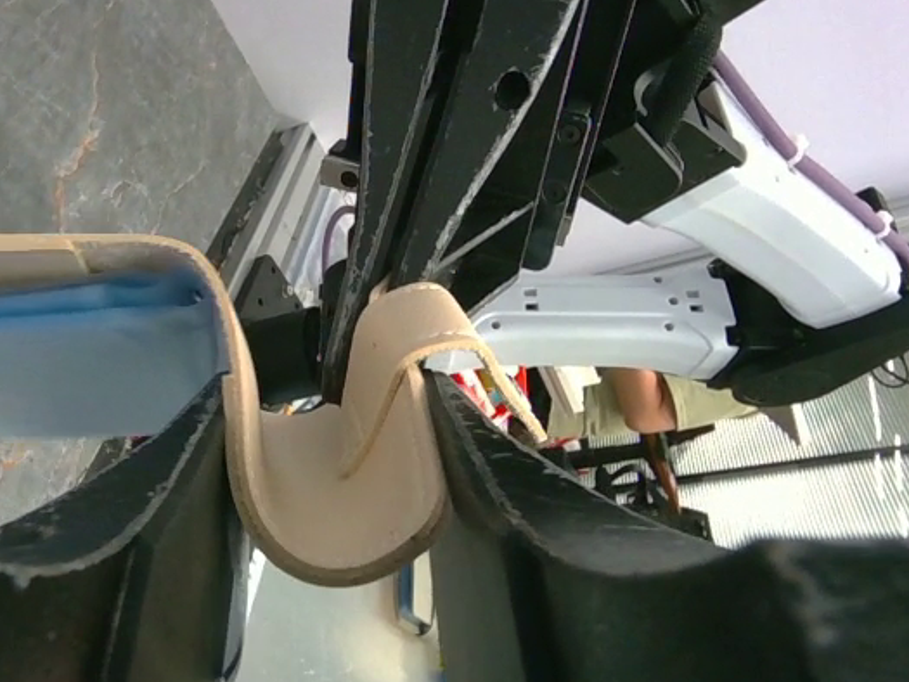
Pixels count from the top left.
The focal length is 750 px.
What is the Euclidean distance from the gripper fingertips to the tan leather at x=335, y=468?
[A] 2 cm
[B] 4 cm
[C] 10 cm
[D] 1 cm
[A]
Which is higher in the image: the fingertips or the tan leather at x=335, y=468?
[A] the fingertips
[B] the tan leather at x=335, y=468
[A]
